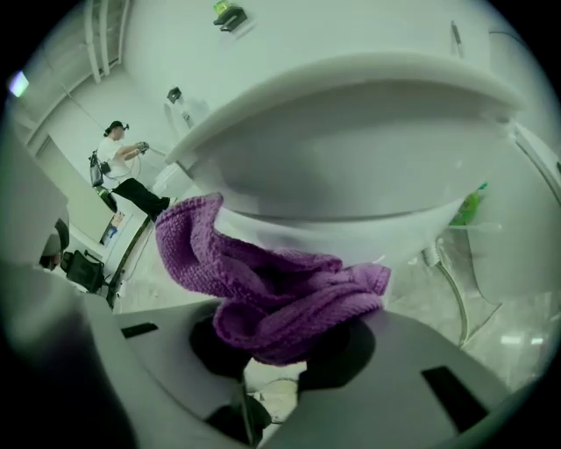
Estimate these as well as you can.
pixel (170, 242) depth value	0.06 meters.
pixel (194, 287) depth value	0.06 meters.
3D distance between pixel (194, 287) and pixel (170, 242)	0.03 meters.
